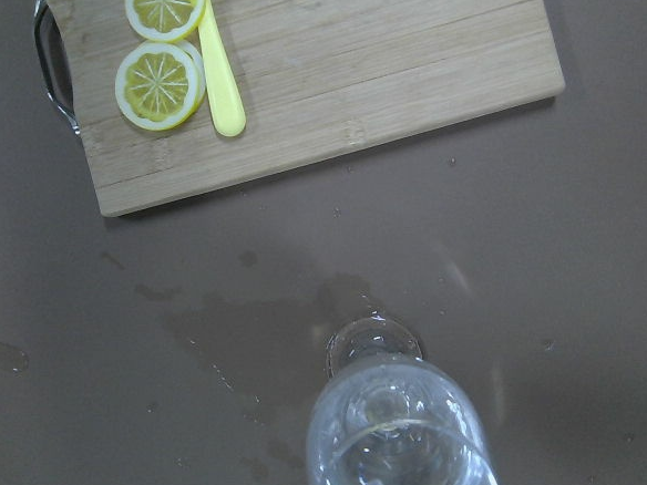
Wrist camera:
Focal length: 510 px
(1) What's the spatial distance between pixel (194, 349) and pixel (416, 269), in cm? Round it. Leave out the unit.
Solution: 17
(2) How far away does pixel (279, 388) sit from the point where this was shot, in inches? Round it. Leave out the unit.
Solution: 15
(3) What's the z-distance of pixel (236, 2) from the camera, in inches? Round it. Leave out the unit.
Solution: 14
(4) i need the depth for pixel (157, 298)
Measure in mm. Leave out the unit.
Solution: 374
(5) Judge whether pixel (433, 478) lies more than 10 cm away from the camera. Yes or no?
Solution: yes
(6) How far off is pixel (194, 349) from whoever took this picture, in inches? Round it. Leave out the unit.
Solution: 15
